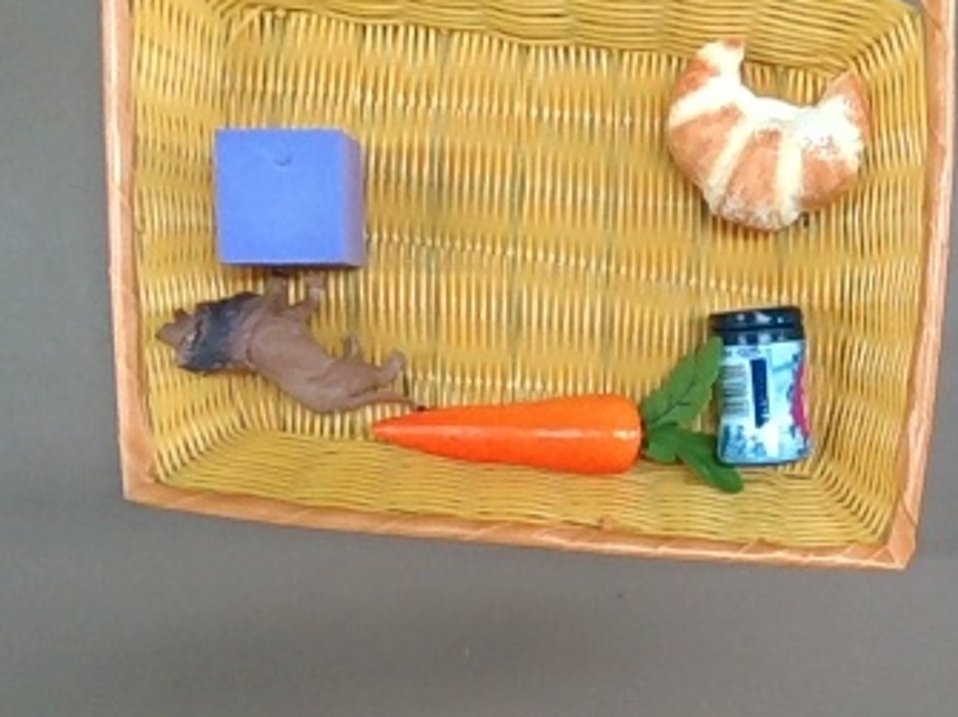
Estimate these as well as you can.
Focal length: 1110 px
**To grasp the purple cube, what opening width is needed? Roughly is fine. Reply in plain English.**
The purple cube measures 7cm across.

